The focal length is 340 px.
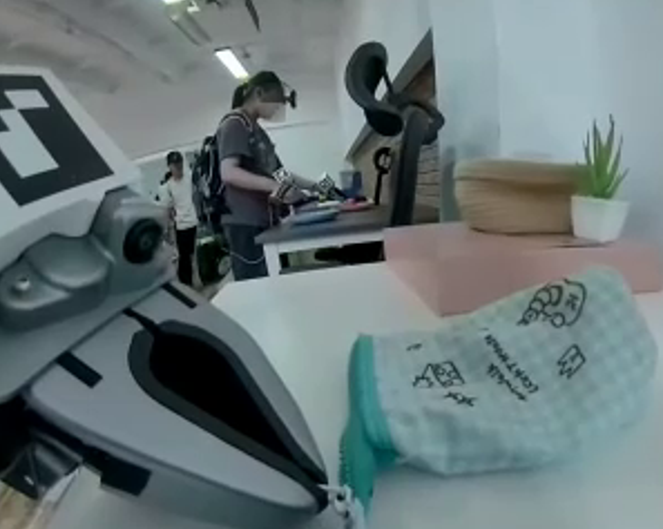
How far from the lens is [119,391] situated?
0.096 m

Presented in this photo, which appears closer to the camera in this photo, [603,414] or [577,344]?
[603,414]

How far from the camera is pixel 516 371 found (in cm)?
16.3

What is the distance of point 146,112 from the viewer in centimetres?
458.1

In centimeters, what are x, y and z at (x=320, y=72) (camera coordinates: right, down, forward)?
(-19.5, -275.1, 485.7)

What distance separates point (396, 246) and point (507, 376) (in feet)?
1.000

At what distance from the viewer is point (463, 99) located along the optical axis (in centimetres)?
74.0

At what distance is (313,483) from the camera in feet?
0.347

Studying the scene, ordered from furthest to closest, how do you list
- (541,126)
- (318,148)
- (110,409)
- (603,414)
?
1. (318,148)
2. (541,126)
3. (603,414)
4. (110,409)

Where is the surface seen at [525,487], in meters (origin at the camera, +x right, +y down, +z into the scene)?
(0.085, 0.093, 0.109)

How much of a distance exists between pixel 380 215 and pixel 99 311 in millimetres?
1461

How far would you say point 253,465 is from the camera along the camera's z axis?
0.100 metres

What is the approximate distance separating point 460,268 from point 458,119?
0.615 m

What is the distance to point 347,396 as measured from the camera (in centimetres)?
20.0

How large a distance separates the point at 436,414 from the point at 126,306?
5.59 inches

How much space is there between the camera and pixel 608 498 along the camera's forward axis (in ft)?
0.300

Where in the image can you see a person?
[251, 170]

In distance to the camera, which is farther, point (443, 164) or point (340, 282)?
point (443, 164)
